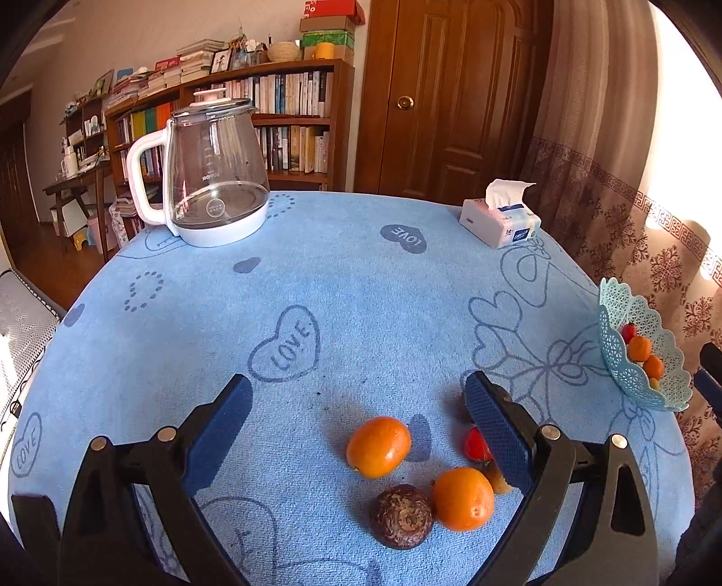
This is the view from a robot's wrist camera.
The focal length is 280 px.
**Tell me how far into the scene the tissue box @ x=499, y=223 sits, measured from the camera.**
368 millimeters

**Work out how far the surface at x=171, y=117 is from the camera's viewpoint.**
228 millimeters

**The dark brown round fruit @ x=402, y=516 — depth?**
117 millimeters

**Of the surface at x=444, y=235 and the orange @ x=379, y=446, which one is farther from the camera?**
The surface at x=444, y=235

